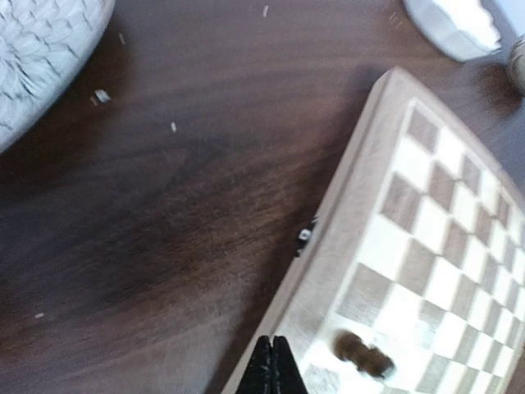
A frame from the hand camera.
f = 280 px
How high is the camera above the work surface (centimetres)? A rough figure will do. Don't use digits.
sixteen centimetres
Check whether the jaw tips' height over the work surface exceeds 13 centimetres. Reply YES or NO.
NO
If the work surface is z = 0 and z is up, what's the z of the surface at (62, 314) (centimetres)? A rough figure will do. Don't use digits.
zero centimetres
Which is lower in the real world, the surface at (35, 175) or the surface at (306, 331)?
the surface at (35, 175)
